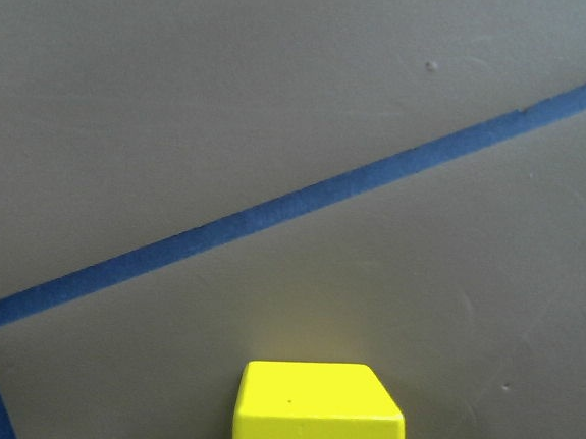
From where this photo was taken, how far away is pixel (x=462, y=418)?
7.4 inches

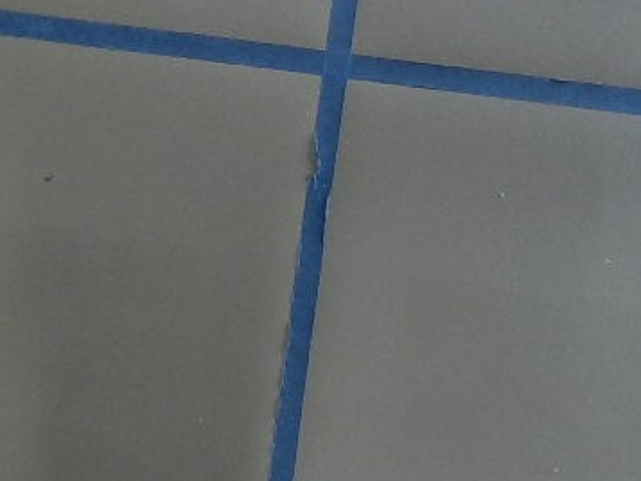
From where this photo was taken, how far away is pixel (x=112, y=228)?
13.5 inches

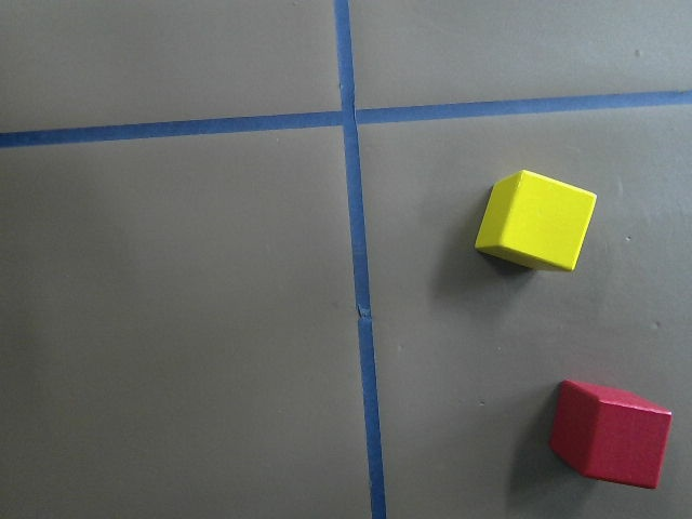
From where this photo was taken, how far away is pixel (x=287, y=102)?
13.4 inches

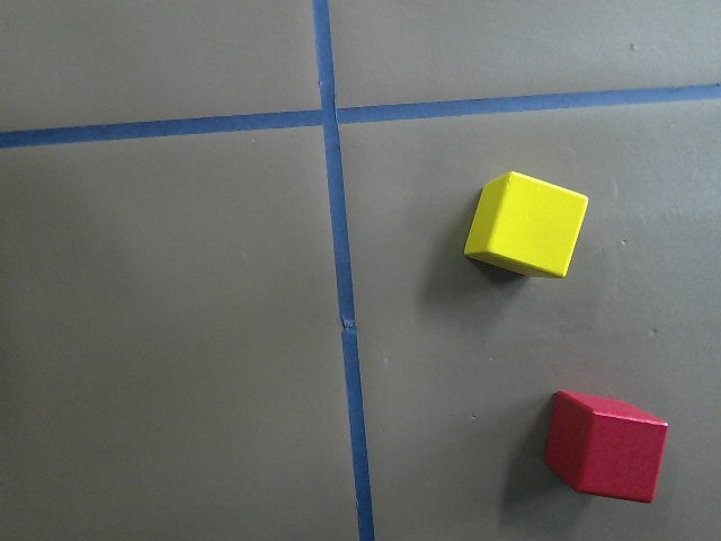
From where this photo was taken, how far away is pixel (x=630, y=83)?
14.8 inches

